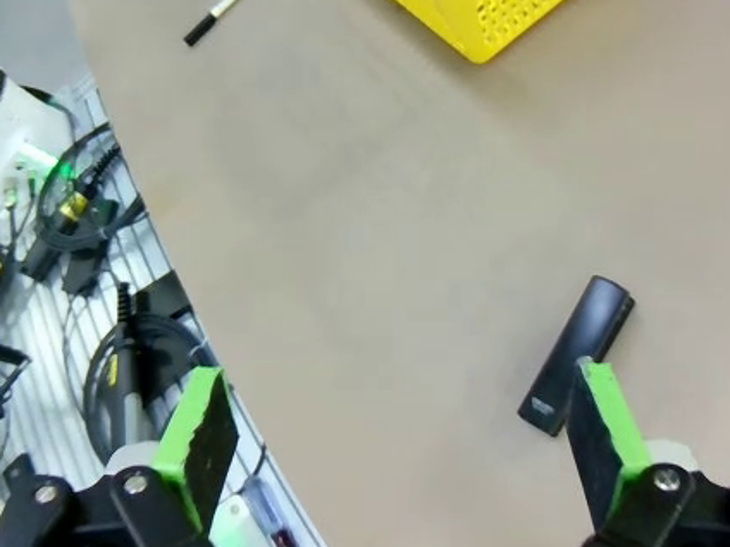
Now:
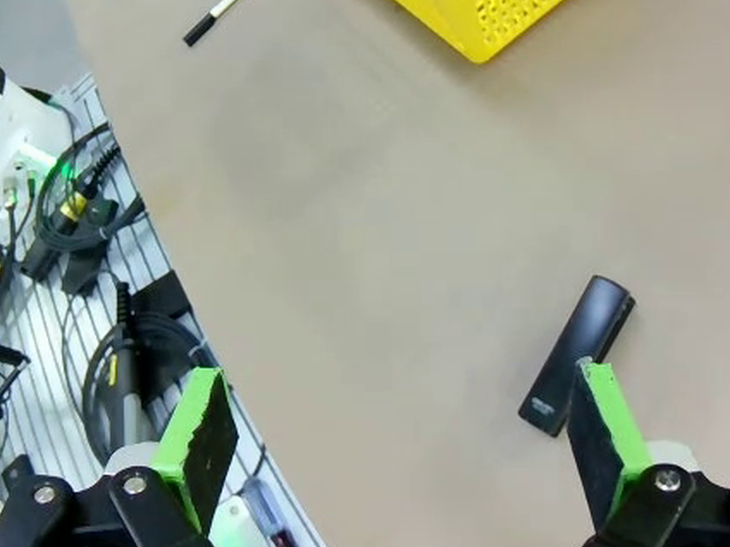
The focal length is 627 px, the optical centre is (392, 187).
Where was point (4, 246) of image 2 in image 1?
[4, 246]
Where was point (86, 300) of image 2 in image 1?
[87, 299]
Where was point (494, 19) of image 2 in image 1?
[495, 20]
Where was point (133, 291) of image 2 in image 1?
[133, 291]
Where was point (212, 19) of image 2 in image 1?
[213, 19]
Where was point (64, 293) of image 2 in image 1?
[65, 293]
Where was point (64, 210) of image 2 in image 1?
[65, 210]
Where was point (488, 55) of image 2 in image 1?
[488, 56]
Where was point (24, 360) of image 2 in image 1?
[26, 359]
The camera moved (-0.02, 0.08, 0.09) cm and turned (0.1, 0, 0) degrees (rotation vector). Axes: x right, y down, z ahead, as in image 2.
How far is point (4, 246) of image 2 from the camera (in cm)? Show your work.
Same point in image 1: (4, 246)
Lens distortion: too large to triangulate
Depth ~ 92.7 cm
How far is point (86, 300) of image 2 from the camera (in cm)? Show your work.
Same point in image 1: (87, 299)
Lens distortion: too large to triangulate
Depth ~ 82.2 cm
